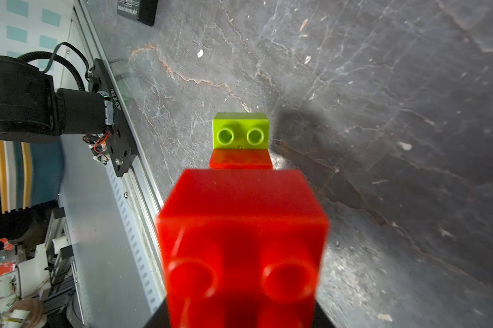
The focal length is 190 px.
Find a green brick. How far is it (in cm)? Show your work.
Location: (241, 130)
Edges: (212, 130), (268, 130)
Span in pixels = 268 - 212 = 56 px
Real span ≈ 3.1 cm
Distance from the camera = focal length × real span / span in pixels = 190 × 3.1 / 56 = 10.5 cm
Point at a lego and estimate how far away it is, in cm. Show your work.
Location: (227, 159)
Edges: (210, 159), (270, 159)
Span in pixels = 270 - 210 = 60 px
Real span ≈ 3.1 cm
Distance from the camera = focal length × real span / span in pixels = 190 × 3.1 / 60 = 9.8 cm
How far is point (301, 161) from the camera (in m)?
0.132
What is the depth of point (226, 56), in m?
0.169
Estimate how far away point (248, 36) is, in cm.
15.3
